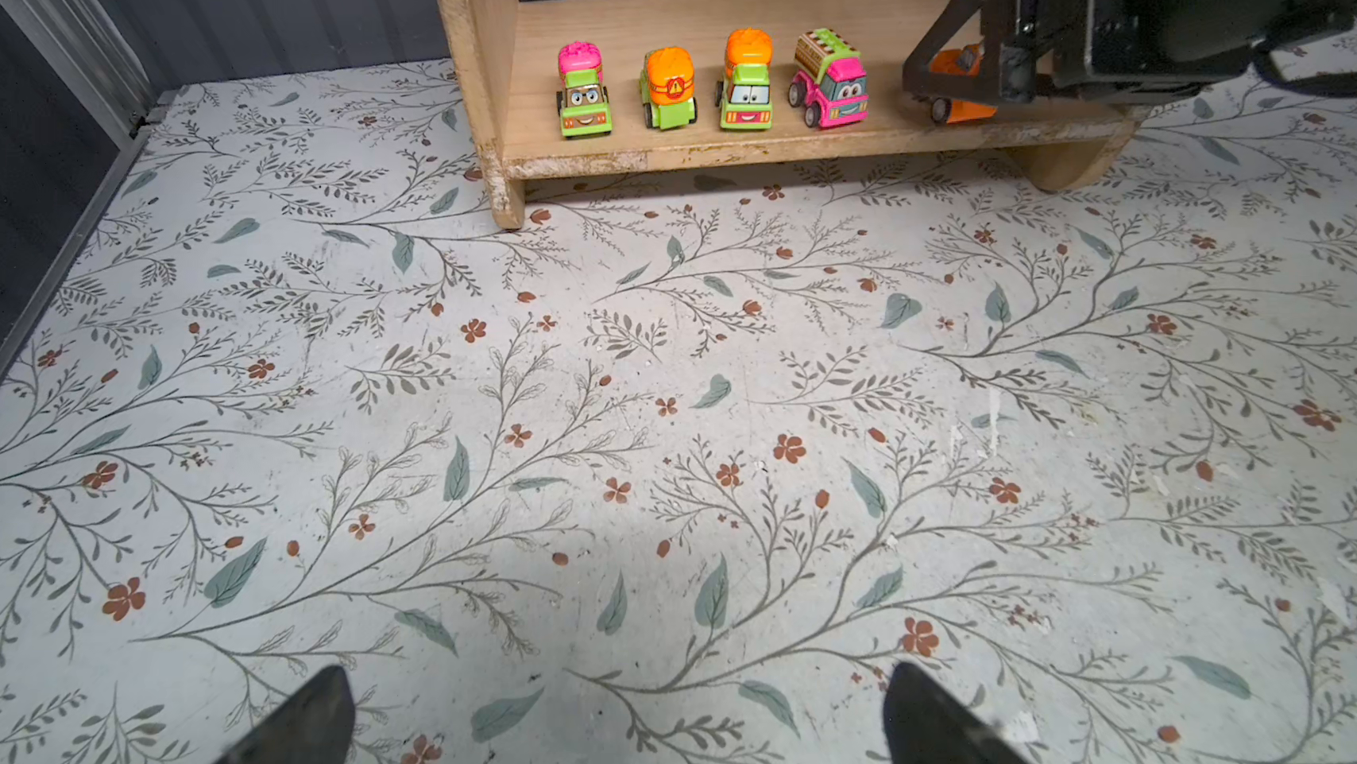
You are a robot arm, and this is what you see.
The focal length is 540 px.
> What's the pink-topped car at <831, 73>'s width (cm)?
Around 4.1 cm.
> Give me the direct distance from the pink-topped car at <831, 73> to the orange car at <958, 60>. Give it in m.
Around 0.063 m.
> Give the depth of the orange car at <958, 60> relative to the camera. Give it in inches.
Around 11.2 in.
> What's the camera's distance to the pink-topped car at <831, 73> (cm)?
Around 30.2 cm.
